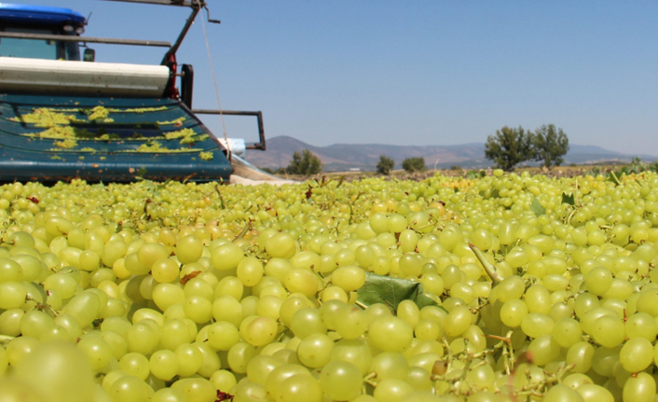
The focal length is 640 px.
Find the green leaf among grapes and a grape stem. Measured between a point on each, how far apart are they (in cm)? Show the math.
Green leaf among grapes: pixel (391, 292), depth: about 28.1 cm
Grape stem: pixel (486, 265), depth: about 29.1 cm
Offset across the image: about 4.5 cm
Depth offset = 29.1 - 28.1 = 1.0 cm
Straight-line distance = sqrt(offset across the image^2 + depth offset^2) = sqrt(4.5^2 + 1.0^2) = 4.6 cm
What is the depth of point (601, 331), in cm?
22.2
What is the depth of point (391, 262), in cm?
30.5
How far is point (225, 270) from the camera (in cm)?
27.7
